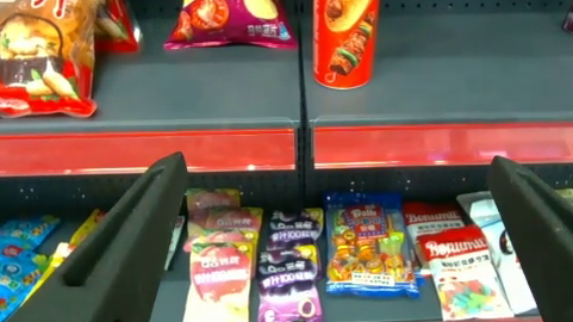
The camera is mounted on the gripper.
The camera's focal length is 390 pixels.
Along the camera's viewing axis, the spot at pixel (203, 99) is 41 centimeters out.
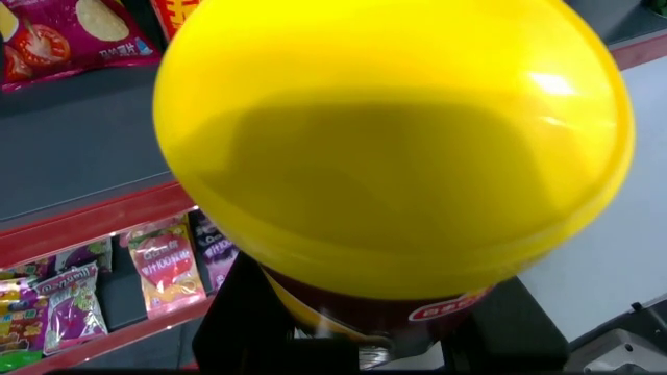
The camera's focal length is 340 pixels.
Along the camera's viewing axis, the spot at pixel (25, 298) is 64 centimeters out.
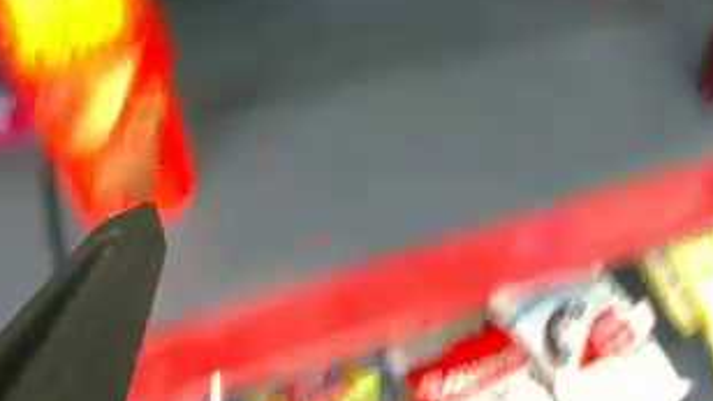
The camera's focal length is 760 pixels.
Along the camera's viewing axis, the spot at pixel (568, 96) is 46 centimeters out.
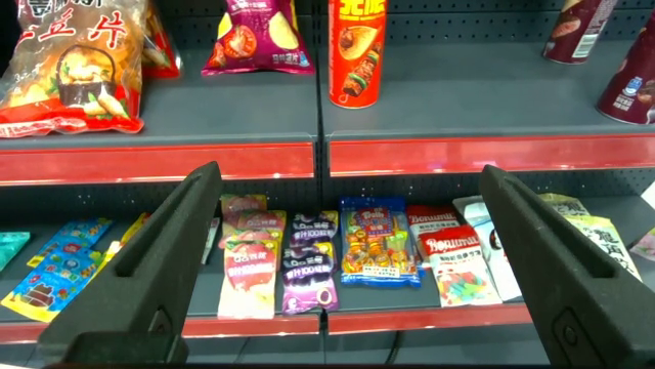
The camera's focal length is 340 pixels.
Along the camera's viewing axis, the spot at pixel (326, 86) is 48 centimeters out.
